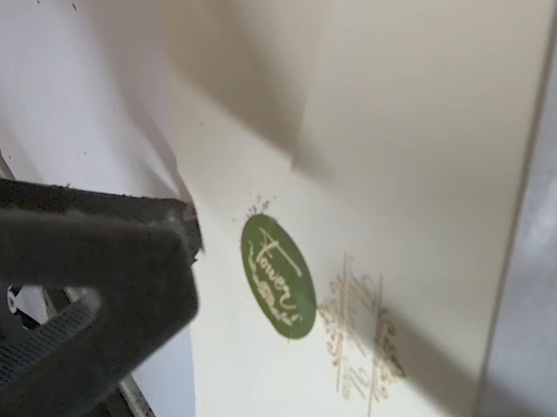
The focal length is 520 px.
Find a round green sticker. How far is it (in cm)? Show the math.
Pixel: (280, 282)
Edge pixels: (249, 218), (306, 333)
Size in pixels = sqrt((306 - 249)**2 + (333 - 218)**2) = 128 px
Physical size ~ 3.1 cm
Depth = focal length * physical size / size in pixels = 520 * 3.1 / 128 = 12.6 cm
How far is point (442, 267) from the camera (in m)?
0.089
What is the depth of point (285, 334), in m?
0.137
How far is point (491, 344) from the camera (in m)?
0.085
